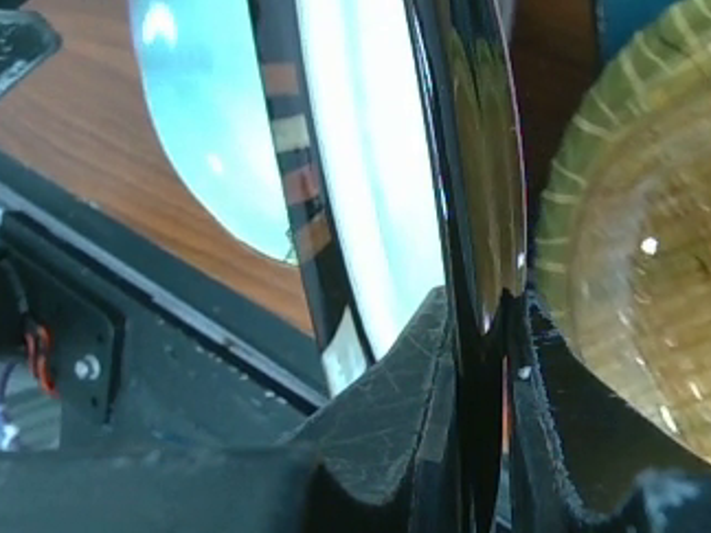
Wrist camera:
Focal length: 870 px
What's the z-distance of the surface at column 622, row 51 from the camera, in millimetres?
225 mm

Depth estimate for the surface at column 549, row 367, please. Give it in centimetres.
10.3 cm

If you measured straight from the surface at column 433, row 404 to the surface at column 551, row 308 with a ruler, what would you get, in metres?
0.167 m

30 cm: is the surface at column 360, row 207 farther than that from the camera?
no

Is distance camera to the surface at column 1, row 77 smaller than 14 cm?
no

